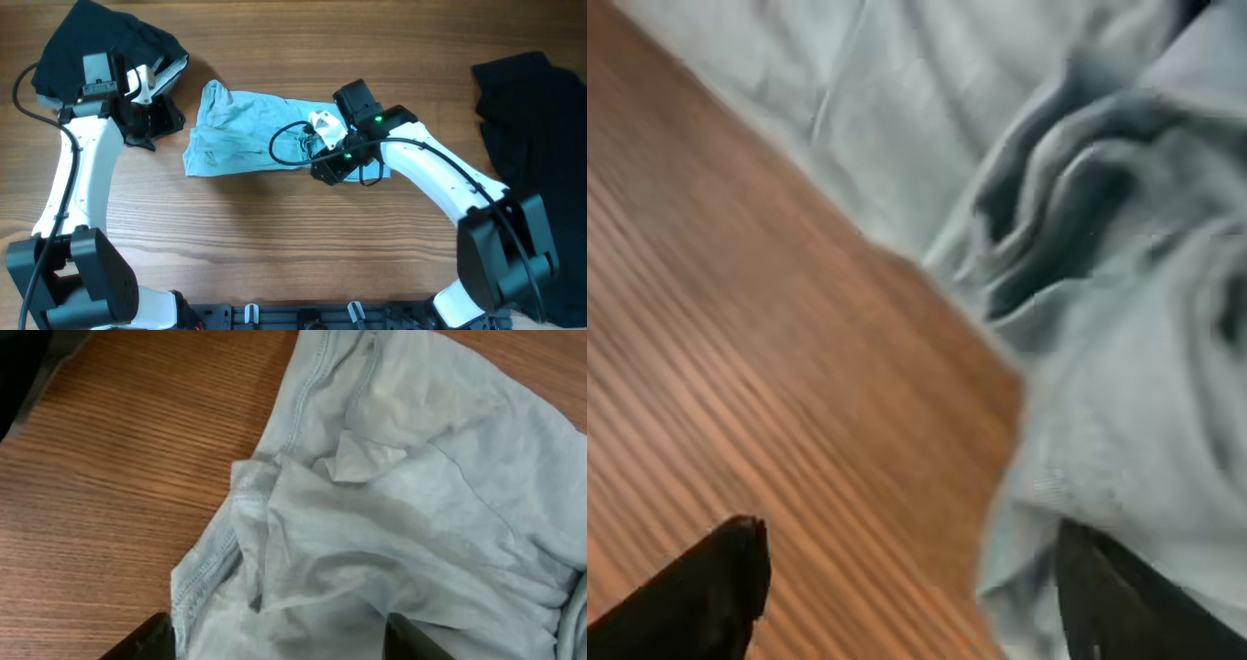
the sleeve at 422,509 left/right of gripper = Right.
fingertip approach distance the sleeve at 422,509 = 15.1 centimeters.
